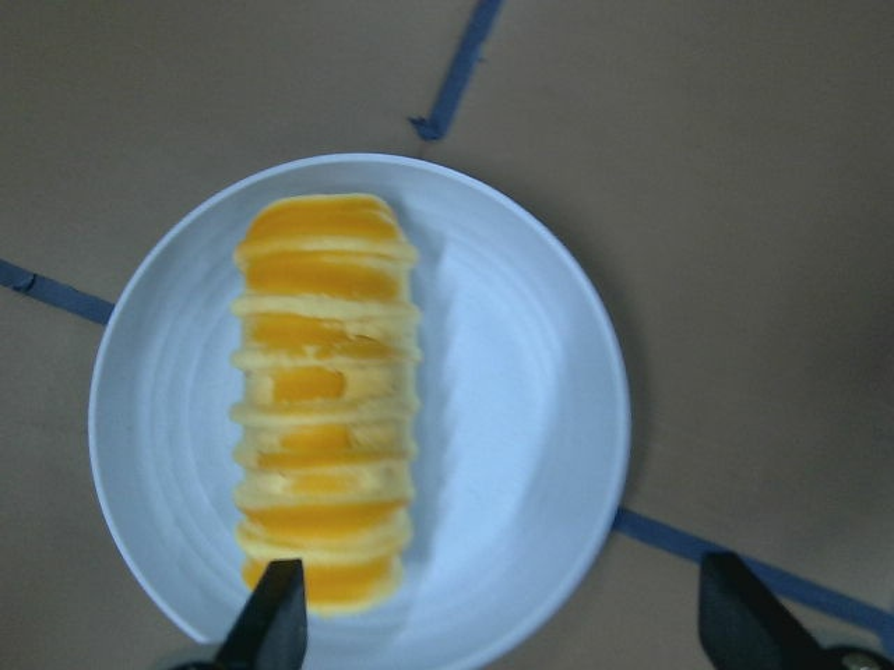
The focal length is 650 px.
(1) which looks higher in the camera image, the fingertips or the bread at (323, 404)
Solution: The bread at (323, 404).
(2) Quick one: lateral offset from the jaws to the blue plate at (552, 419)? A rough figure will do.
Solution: 3 centimetres to the right.
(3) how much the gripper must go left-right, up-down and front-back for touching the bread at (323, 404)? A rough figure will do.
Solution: 5 centimetres to the left, 3 centimetres up, 6 centimetres forward.
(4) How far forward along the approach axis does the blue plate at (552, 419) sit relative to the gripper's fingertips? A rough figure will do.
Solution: Approximately 9 centimetres.
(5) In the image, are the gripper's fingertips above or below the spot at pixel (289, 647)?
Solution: Above.
